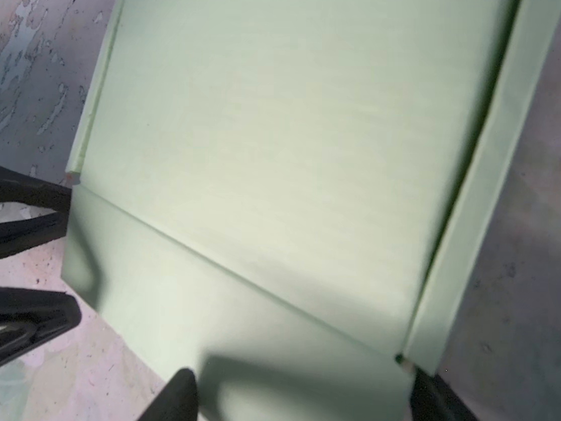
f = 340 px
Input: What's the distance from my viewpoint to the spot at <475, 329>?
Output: 110 millimetres.
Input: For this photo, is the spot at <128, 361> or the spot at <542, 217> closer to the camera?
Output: The spot at <542, 217>.
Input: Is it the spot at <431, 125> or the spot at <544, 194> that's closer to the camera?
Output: The spot at <431, 125>.
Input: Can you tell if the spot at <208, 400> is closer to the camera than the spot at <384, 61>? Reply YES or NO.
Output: NO.
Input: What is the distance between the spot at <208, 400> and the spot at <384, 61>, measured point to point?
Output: 100 millimetres.
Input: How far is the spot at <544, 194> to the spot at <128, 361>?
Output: 196 millimetres.
